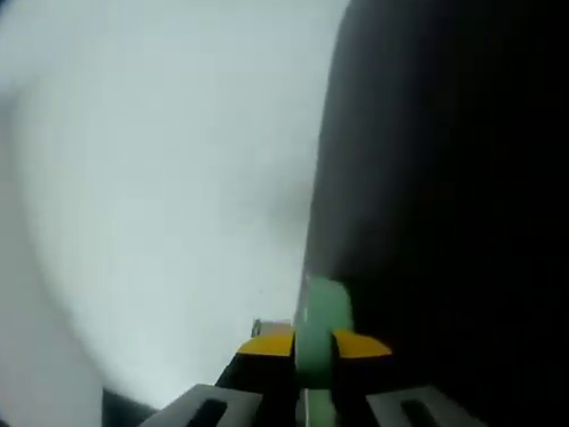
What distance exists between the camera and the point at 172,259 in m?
0.77

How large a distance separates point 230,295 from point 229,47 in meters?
0.79

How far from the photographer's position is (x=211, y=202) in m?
0.69

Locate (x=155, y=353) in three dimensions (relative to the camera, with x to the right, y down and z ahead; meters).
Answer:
(-0.717, 0.730, 0.998)

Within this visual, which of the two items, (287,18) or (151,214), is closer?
(287,18)

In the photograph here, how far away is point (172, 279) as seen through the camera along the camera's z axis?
0.80 m

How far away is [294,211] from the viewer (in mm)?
688

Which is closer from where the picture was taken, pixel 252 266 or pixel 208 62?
pixel 208 62

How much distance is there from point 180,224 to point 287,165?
387 mm

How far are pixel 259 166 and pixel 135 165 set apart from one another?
1.344 ft

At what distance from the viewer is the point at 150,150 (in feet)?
2.09

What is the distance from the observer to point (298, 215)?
692 millimetres

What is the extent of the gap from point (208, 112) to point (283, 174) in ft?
0.89

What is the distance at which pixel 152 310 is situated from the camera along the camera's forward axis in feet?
2.88

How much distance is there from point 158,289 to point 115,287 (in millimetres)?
272

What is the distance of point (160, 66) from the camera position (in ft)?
1.78

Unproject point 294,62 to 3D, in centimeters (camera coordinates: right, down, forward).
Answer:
(1.7, -39.3, 54.0)

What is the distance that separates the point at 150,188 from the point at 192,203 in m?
0.16

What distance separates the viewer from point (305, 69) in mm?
546

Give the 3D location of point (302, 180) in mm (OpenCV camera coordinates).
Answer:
(49, -91, 655)
